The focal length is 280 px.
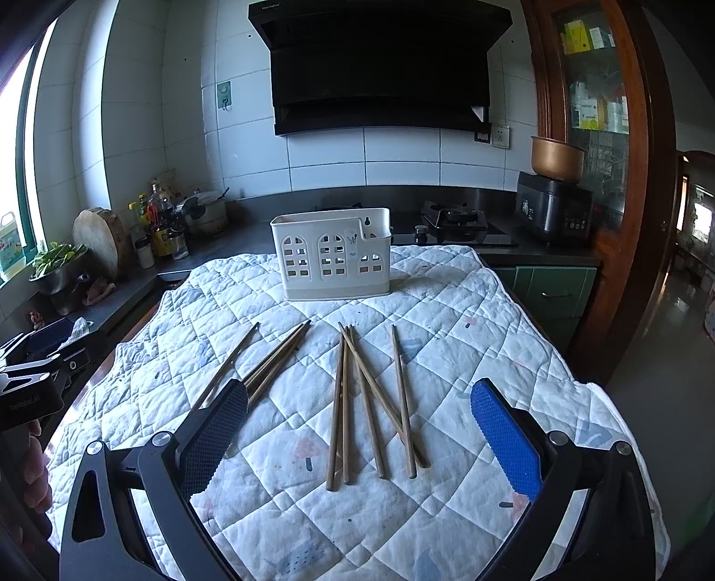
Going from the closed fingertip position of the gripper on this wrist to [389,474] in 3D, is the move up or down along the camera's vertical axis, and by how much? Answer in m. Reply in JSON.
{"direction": "down", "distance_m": 0.116}

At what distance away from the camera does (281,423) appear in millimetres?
268

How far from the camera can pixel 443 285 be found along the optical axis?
19.83 inches

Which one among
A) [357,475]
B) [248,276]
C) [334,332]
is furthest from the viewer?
[248,276]

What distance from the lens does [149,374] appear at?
1.055 feet

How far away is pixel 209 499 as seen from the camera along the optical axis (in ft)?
0.59

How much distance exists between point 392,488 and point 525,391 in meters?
0.19

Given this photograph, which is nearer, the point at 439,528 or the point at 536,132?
the point at 439,528

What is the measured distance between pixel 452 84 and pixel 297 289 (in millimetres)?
1033

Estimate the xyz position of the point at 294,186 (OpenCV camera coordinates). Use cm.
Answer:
(-27.4, -52.4, 112.1)

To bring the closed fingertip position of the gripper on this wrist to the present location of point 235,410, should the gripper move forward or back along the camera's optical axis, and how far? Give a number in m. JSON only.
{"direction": "back", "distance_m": 0.035}

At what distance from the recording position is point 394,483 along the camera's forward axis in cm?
20.3

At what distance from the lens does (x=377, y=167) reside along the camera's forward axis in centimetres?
107.8

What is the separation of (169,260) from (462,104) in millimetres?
1309

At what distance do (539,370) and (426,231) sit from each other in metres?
0.61

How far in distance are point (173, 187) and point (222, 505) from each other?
4.593 ft

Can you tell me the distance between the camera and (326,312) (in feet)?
1.48

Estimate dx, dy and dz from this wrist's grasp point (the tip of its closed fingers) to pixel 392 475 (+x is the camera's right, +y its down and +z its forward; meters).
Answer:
(0.031, 0.116, 0.082)

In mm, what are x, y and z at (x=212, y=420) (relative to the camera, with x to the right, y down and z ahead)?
(-48, 39, 77)

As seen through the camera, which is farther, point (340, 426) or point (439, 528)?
point (340, 426)

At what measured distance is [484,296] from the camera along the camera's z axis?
465mm

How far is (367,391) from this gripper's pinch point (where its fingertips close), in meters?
0.18

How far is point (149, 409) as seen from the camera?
0.871 ft

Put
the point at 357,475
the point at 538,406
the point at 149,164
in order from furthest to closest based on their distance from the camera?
the point at 149,164 > the point at 538,406 > the point at 357,475

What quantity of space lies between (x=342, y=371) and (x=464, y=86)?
1.16 metres

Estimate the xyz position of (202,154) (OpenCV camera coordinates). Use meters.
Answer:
(-0.727, -0.709, 1.011)

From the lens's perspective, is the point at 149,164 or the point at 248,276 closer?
the point at 248,276
